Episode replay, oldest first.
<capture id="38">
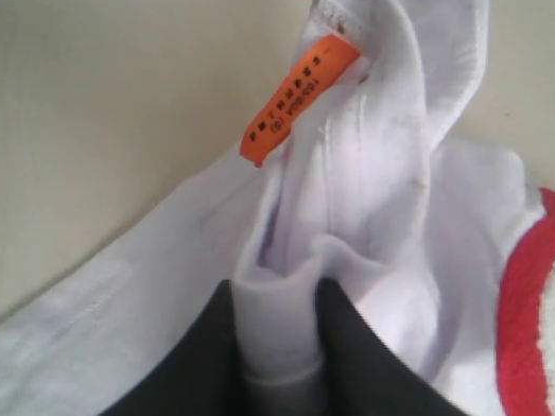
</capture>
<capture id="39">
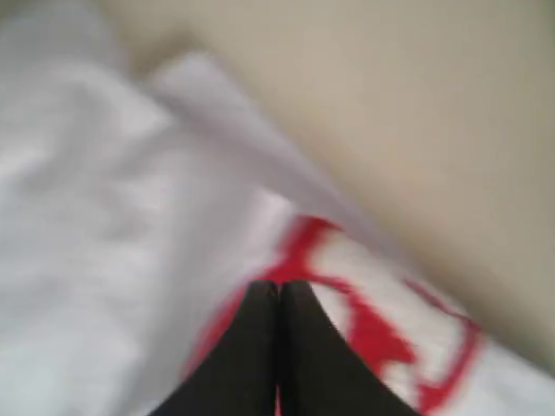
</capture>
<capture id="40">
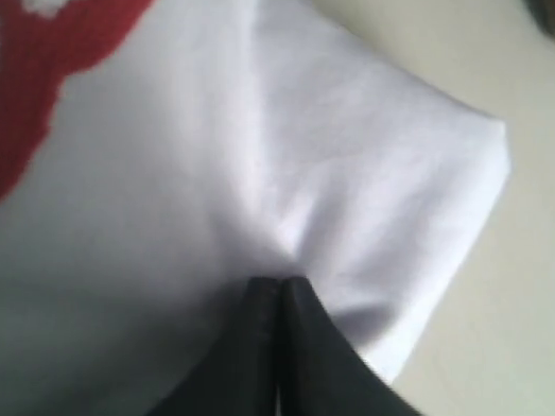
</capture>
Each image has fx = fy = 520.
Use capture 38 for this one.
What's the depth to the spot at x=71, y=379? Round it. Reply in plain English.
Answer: In camera coordinates, the spot at x=71, y=379 has a depth of 20 cm.
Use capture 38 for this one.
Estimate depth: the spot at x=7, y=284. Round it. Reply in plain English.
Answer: The distance between the lens and the spot at x=7, y=284 is 22 cm.
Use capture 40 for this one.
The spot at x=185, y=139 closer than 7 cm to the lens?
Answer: No.
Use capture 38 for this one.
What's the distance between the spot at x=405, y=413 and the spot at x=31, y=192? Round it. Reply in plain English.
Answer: The spot at x=405, y=413 and the spot at x=31, y=192 are 21 cm apart.
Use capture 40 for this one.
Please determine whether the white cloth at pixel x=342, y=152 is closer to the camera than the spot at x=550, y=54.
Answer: Yes.
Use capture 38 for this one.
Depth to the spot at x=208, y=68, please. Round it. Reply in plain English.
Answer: The spot at x=208, y=68 is at a depth of 28 cm.
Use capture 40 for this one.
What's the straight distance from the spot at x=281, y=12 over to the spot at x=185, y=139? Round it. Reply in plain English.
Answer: A straight line from the spot at x=281, y=12 to the spot at x=185, y=139 would be 4 cm long.
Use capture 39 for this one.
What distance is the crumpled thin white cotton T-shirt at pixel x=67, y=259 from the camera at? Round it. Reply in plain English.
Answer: The distance from the camera to the crumpled thin white cotton T-shirt at pixel x=67, y=259 is 21 cm.
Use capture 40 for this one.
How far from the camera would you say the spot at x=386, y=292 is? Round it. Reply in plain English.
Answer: From the lens, the spot at x=386, y=292 is about 13 cm away.
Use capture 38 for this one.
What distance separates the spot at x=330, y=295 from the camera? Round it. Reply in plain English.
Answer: The distance from the camera to the spot at x=330, y=295 is 11 cm.
